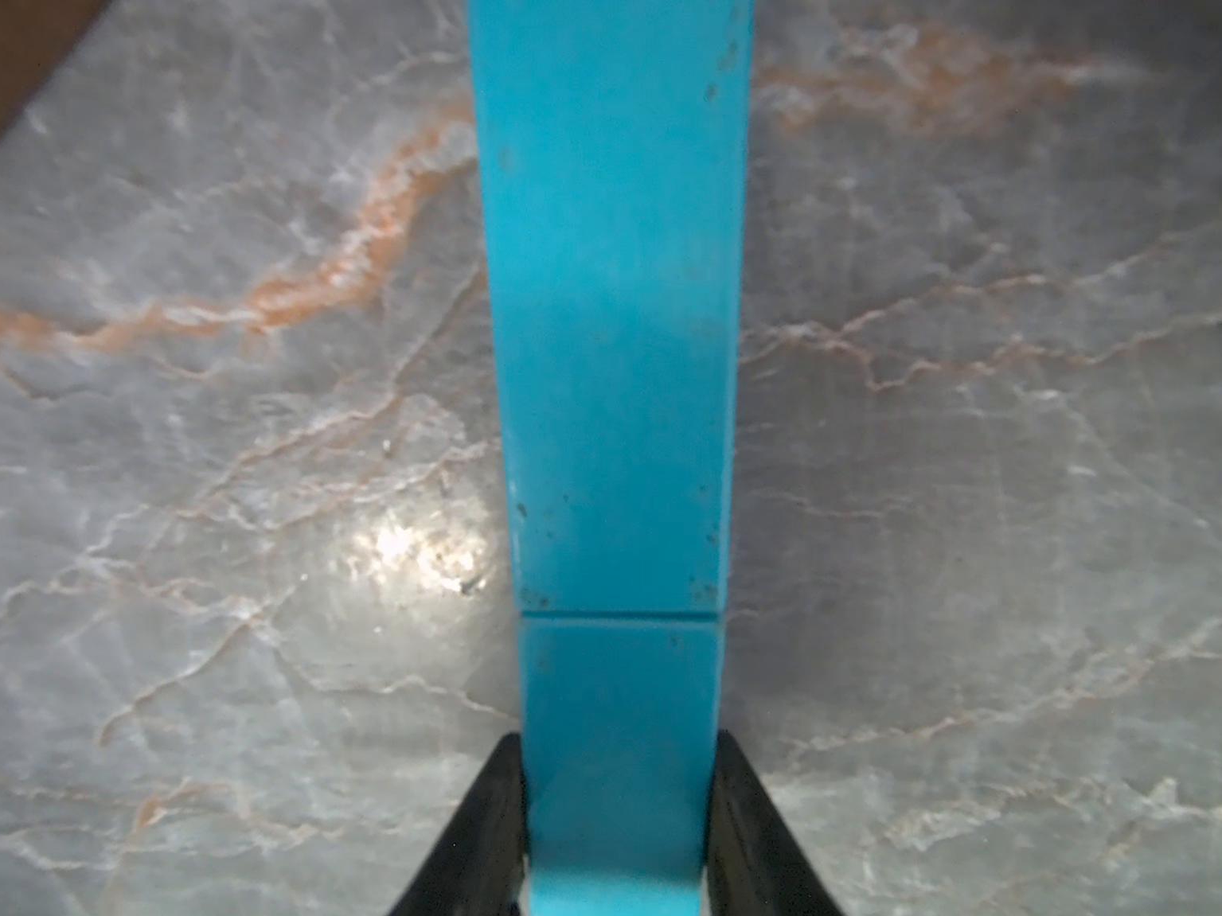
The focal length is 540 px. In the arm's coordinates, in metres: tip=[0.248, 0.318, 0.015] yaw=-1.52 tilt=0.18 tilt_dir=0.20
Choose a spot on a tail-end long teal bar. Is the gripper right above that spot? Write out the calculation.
Tail-end long teal bar: pixel (620, 528)
Going straight down, the gripper lands at: (612, 772)
Offset right in the picture ~ 0.000 m
Offset up in the picture ~ 0.048 m
Picture right, in the arm's axes = (cos(yaw), sin(yaw)) = (cos(-1.52), sin(-1.52)) = (0.051, -0.999)
Picture up, in the arm's axes = (-sin(yaw), cos(yaw)) = (0.999, 0.051)
Move = offset right * picture right + offset up * picture up = 0.000 * (0.051, -0.999) + 0.048 * (0.999, 0.051) = (0.048, 0.002) m
Goal = tip + move = (0.248, 0.318) + (0.048, 0.002) = (0.296, 0.320) m
Length of the move = sqrt(0.048**2 + 0.002**2) = 0.048 m
Lined up (within 0.02 m)? 0.048 >= 0.02, so no
